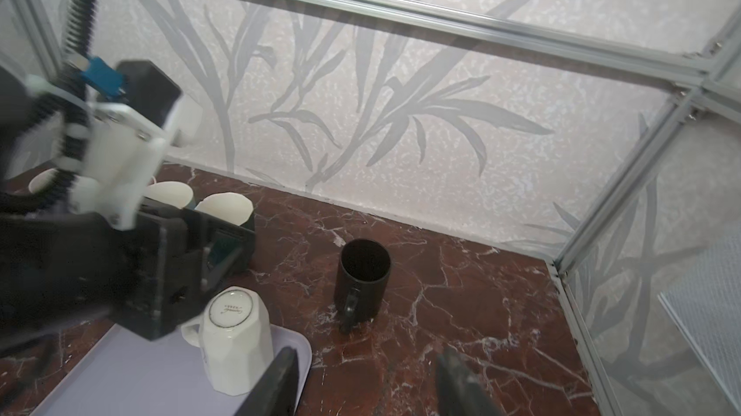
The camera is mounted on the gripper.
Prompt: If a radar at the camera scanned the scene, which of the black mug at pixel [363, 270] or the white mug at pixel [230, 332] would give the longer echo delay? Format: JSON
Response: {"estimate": "the black mug"}

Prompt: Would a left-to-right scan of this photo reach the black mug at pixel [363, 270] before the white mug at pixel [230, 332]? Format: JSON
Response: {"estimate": "no"}

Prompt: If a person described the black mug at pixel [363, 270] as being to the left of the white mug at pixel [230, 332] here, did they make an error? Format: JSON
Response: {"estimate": "yes"}

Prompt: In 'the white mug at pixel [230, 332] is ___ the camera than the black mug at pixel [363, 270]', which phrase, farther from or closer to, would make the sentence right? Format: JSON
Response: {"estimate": "closer to"}

